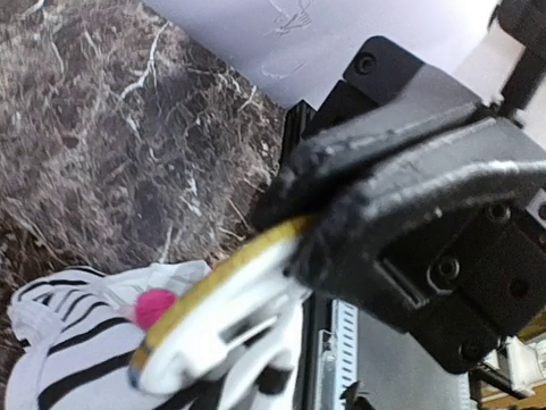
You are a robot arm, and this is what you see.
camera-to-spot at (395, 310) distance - 8 centimeters
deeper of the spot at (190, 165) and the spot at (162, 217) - the spot at (190, 165)
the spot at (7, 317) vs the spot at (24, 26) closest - the spot at (7, 317)
